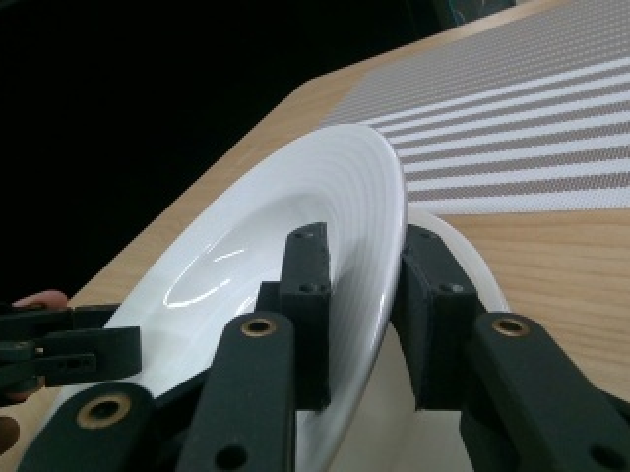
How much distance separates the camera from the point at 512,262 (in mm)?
194

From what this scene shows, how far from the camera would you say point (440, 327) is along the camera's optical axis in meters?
0.07

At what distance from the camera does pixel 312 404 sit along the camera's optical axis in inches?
3.03

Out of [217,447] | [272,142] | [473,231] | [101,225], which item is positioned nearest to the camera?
[217,447]

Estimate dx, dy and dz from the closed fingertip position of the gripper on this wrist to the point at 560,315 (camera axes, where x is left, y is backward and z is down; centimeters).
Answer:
(-8.3, -5.0, 2.4)

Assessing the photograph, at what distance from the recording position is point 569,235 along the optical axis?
188mm

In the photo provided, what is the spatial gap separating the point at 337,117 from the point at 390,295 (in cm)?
42.6

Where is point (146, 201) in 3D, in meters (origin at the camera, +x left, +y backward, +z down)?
(0.448, -1.151, -0.092)

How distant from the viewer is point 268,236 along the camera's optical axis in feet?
0.66

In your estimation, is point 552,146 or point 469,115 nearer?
point 552,146

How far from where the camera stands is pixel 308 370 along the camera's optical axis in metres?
0.08

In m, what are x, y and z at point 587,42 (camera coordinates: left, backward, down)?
(-0.205, -0.314, -0.146)

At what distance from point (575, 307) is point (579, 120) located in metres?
0.14

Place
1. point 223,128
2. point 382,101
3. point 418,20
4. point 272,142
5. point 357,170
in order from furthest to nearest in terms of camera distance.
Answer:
point 418,20 → point 223,128 → point 272,142 → point 382,101 → point 357,170

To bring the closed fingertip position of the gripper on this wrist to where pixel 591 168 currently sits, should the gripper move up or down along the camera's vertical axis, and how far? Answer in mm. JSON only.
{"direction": "up", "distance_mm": 41}

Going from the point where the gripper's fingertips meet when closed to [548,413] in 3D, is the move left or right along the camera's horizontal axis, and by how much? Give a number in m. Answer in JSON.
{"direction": "right", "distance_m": 0.016}

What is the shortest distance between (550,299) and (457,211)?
0.08m

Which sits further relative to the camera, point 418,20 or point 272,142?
point 418,20

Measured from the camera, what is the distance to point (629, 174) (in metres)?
0.20

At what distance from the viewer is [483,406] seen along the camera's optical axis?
0.222 feet

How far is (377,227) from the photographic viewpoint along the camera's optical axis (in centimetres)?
9.7

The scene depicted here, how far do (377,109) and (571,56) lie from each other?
179 millimetres

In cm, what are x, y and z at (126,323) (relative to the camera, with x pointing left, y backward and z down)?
(9.8, -22.5, 4.6)

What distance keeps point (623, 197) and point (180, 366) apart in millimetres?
218

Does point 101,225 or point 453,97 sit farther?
point 101,225

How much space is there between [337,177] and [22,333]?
0.20 metres

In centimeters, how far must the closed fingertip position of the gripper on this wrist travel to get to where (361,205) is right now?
1.6
